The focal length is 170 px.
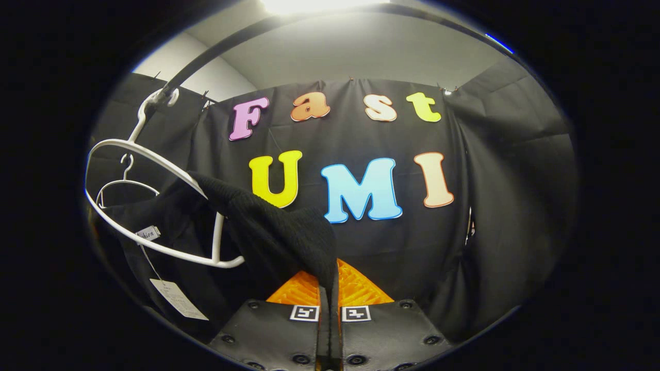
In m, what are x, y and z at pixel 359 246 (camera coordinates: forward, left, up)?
(0.634, -0.114, -0.264)

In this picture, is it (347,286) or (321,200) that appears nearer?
(347,286)

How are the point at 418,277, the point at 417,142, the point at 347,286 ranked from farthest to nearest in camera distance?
the point at 417,142, the point at 418,277, the point at 347,286

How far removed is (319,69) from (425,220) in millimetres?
2618

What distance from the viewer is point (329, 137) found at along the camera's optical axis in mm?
790

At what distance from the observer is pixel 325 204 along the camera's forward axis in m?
0.708

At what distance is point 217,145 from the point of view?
0.828 metres

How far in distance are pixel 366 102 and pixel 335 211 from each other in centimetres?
71.1

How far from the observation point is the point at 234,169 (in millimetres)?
809

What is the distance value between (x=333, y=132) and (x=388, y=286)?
0.877 metres

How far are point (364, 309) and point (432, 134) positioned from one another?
0.929 meters

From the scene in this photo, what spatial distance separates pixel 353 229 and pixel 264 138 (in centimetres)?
71.4

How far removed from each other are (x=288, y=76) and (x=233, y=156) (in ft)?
7.055

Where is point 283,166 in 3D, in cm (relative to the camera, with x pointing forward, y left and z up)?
(78.3, 23.7, 13.0)

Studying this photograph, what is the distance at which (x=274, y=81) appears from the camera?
2041 millimetres

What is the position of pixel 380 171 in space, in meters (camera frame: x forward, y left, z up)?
(0.703, -0.218, 0.088)

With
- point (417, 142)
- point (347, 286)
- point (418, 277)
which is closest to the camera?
point (347, 286)

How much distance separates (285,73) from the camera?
1892mm

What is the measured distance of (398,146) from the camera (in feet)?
2.382

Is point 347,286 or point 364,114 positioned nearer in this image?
point 347,286

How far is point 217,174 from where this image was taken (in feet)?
2.574

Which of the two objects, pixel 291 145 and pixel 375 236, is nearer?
pixel 375 236

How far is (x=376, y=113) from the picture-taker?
793 millimetres
